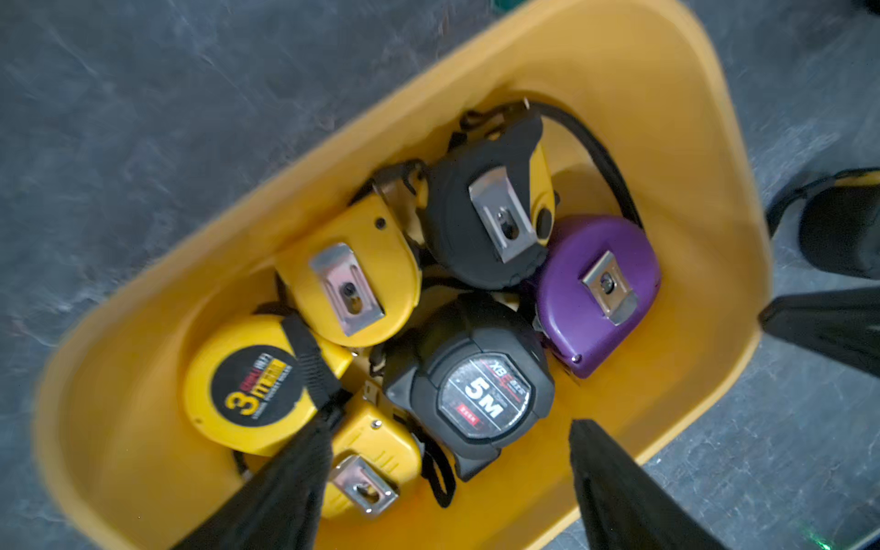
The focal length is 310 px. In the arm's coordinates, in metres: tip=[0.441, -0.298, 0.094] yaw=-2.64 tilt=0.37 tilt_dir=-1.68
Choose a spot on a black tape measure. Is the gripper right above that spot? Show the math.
Black tape measure: pixel (465, 373)
Spot straight below the gripper: (422, 380)
Gap right in the image ≈ 0.019 m
Gap up in the image ≈ 0.002 m
Image right, in the arm's axes = (cos(yaw), sin(yaw)) = (cos(-2.64), sin(-2.64)) = (-0.877, -0.481)
Image up, in the arm's axes = (-sin(yaw), cos(yaw)) = (0.481, -0.877)
Move = gap right * image right + gap up * image up = 0.019 * (-0.877, -0.481) + 0.002 * (0.481, -0.877) = (-0.016, -0.011) m
Goal = tip + move = (0.441, -0.298) + (-0.016, -0.011) = (0.425, -0.309) m
Distance to move = sqrt((-0.016)^2 + (-0.011)^2) = 0.019 m
Lined up (within 0.02 m)? 0.019 < 0.02, so yes
